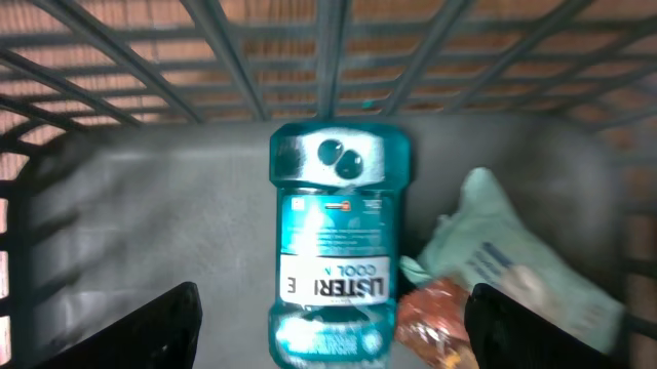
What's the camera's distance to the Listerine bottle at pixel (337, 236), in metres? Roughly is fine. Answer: around 0.17 m
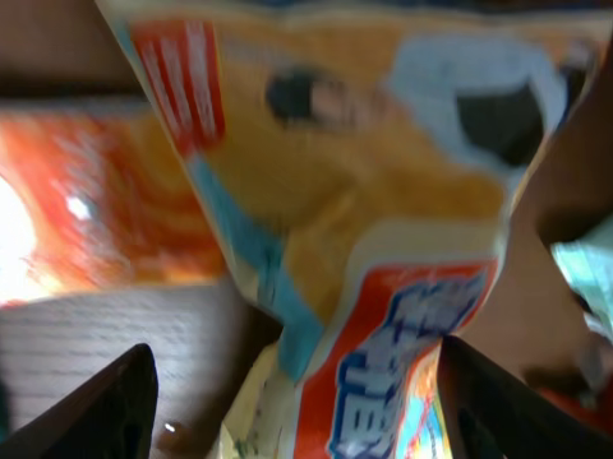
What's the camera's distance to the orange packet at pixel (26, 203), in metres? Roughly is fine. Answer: around 0.11 m
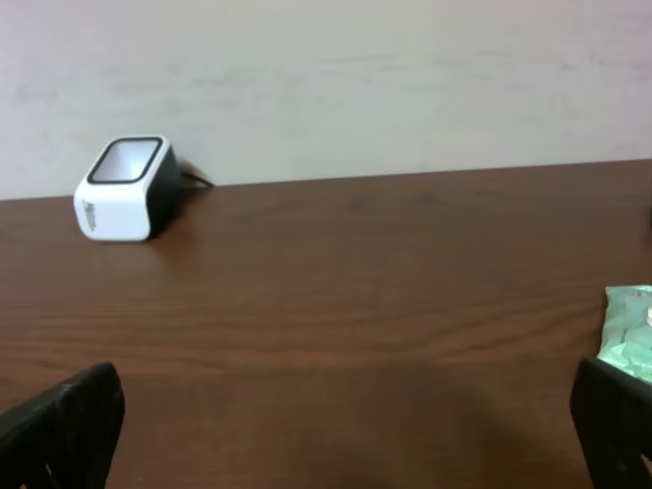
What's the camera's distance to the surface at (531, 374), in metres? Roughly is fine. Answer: around 0.30 m
